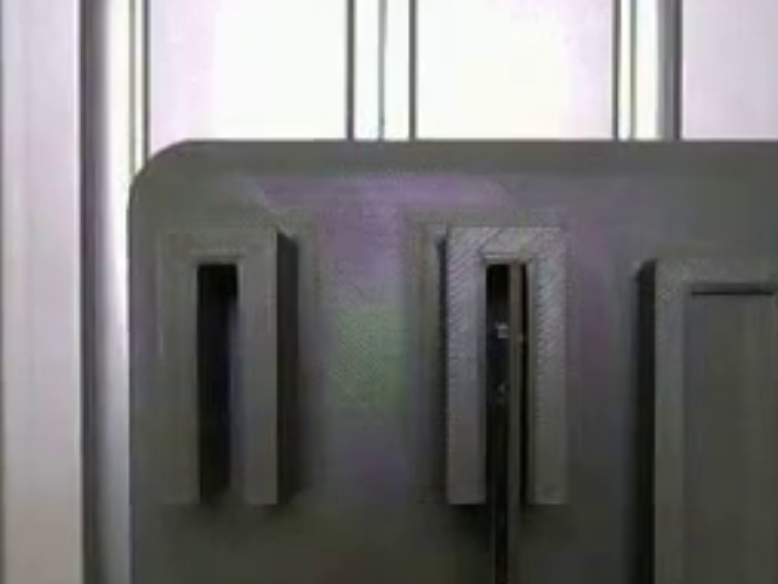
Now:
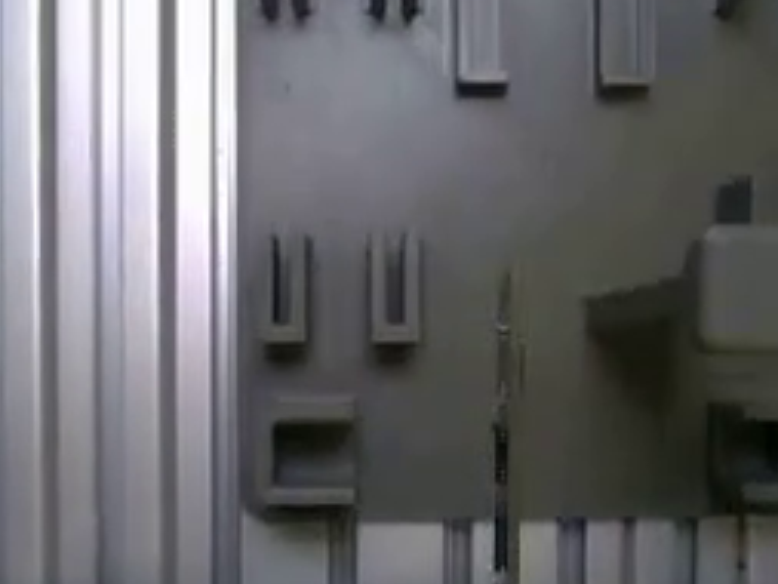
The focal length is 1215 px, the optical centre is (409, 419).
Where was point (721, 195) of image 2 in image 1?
out of view
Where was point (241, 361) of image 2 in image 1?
out of view
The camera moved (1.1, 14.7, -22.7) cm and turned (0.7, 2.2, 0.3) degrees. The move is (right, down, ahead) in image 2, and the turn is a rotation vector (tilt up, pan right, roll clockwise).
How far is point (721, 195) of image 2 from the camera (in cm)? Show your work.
Match in image 1: out of view, so can't triangulate
Depth: about 40.0 cm
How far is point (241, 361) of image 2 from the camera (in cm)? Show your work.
Match in image 1: out of view, so can't triangulate
Depth: about 39.9 cm
